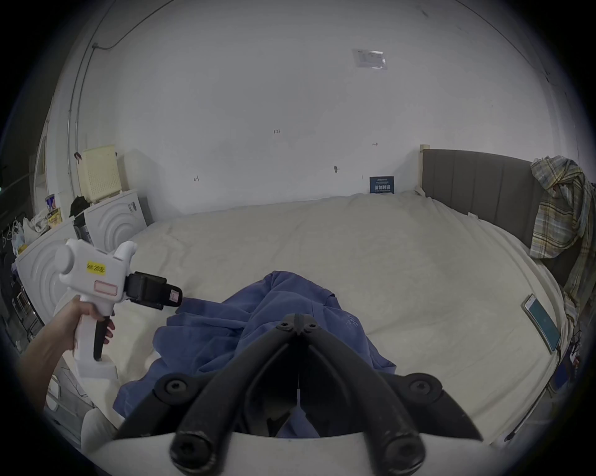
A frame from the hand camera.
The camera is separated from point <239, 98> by 861mm.
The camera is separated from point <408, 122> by 843mm.
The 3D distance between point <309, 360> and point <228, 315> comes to 236mm.
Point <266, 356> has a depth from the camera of 66mm.
